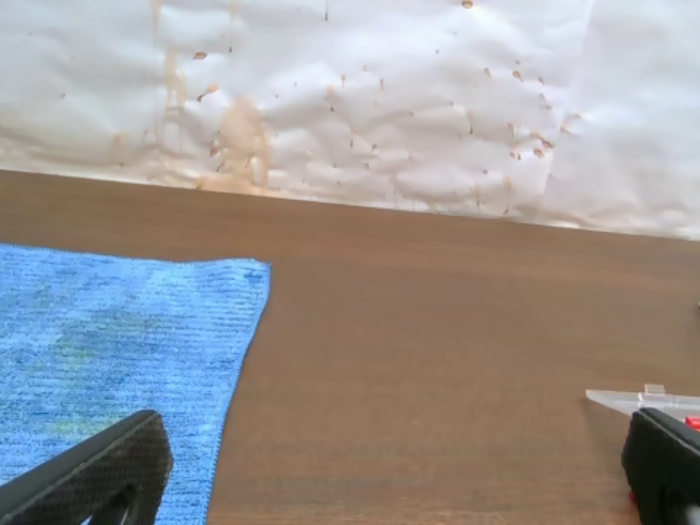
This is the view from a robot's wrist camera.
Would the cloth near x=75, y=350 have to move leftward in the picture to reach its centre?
no
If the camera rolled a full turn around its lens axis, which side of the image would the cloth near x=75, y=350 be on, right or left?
left
